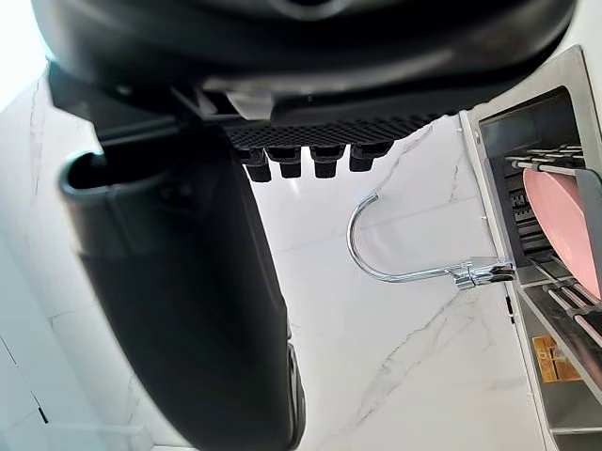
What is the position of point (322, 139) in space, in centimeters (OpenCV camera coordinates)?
(0.5, -2.7, 8.5)

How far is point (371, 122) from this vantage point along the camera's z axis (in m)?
0.071

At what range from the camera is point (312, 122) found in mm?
67

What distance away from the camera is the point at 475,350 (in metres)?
0.699

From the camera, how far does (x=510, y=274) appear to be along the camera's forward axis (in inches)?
21.61

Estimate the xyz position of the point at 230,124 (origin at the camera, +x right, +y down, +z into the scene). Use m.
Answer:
(-0.017, -0.024, 0.064)

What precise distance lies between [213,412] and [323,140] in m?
0.075

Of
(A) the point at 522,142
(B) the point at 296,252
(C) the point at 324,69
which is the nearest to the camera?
(C) the point at 324,69

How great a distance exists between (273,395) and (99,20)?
0.263 feet

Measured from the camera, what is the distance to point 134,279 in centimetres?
4.7

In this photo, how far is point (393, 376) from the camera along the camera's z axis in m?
0.780

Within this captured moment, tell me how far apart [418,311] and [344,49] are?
767 mm

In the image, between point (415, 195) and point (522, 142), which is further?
point (415, 195)

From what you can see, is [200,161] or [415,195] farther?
[415,195]

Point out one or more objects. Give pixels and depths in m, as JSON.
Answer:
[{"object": "marble wall", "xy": [377, 357], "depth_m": 0.783}]

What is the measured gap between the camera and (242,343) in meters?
0.060

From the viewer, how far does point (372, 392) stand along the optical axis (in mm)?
814

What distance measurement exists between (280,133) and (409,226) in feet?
2.194
